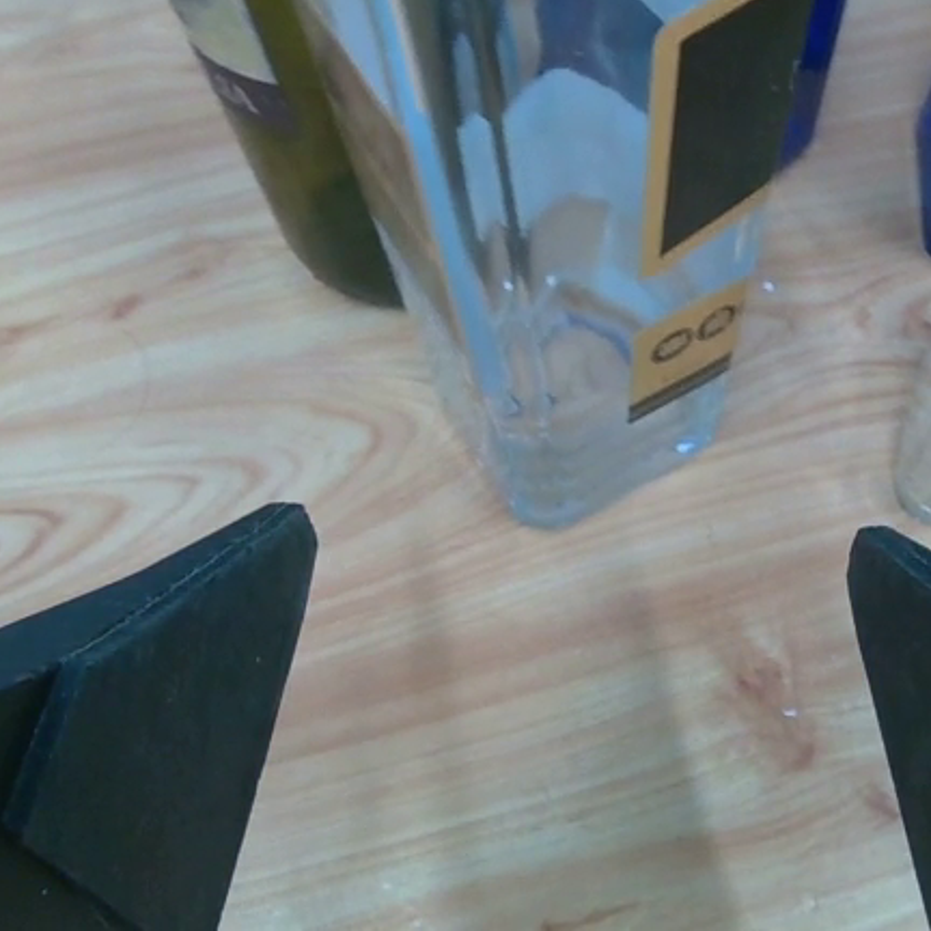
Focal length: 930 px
**Would the gripper still be short of the wine bottle at pixel (311, 167) after advancing 19 cm in the direction it points? Write 1 for yes and 0 for no.**
0

**Should you shift left or right to be lined up with the wine bottle at pixel (311, 167)?**
left

